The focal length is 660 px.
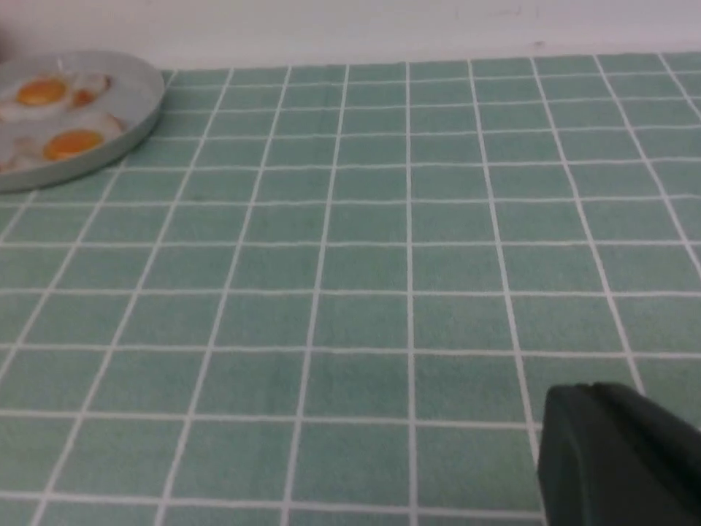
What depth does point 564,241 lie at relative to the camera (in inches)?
14.46

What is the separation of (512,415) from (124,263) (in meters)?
0.23

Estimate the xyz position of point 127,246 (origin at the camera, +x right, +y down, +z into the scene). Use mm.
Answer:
(-130, -10, 383)

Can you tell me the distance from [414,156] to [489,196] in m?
0.06

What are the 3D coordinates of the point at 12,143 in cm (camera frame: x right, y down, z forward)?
(-24.2, -8.5, 46.9)

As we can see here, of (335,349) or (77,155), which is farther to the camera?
(77,155)

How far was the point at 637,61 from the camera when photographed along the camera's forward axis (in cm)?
53.1

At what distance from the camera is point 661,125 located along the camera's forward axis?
1.489 ft

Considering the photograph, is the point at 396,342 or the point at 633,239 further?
the point at 633,239

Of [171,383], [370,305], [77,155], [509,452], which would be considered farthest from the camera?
[77,155]

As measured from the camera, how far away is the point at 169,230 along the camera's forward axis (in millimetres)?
394

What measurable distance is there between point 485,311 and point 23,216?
11.36 inches

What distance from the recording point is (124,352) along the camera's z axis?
1.046 ft

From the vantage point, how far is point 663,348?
0.31 m

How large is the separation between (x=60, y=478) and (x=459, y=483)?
6.37 inches

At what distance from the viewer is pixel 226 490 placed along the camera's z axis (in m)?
0.26

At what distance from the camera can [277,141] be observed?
468 millimetres

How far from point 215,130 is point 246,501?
0.991 feet

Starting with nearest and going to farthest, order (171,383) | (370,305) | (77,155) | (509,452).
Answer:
(509,452)
(171,383)
(370,305)
(77,155)

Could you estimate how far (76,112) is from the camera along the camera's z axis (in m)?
0.50

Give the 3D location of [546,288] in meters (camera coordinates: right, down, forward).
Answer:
(0.099, 0.013, 0.339)

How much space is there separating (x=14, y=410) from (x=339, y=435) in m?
0.15
